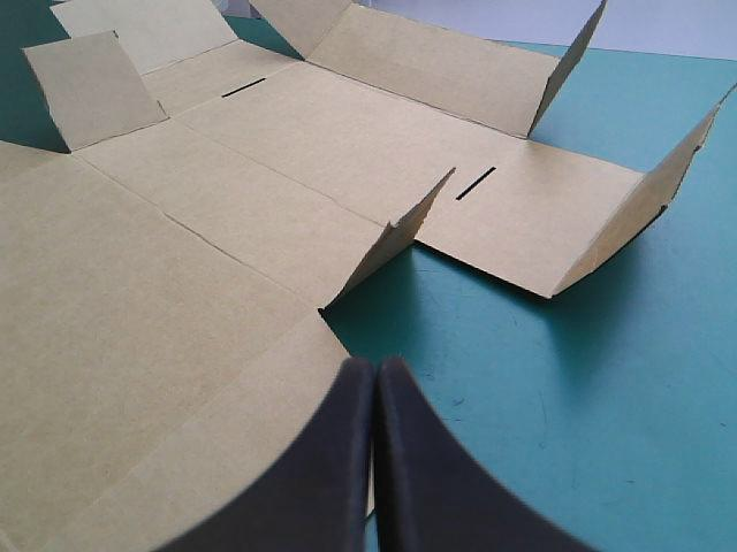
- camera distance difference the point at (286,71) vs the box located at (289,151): 122 mm.
